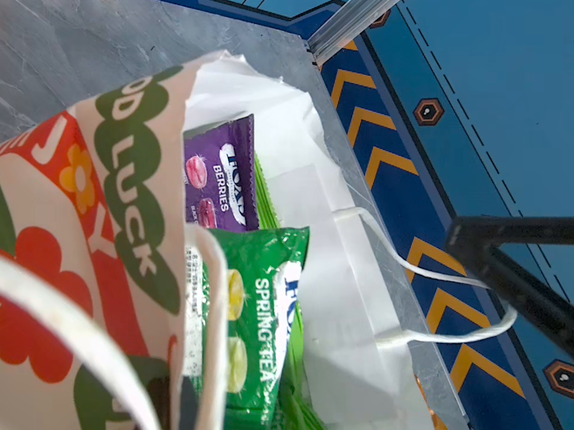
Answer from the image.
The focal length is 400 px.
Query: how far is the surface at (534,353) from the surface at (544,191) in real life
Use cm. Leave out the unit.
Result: 21.3
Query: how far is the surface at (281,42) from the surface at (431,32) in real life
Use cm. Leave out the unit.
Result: 24.4
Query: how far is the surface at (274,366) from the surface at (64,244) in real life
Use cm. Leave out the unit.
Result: 9.0
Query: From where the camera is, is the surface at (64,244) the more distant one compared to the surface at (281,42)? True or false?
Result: false
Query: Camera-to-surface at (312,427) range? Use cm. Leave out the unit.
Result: 22.2
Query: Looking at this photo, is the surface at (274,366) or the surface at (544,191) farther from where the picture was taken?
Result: surface at (544,191)
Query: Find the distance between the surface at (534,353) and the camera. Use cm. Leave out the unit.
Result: 70.3
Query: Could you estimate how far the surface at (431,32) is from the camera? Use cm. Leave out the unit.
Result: 73.9
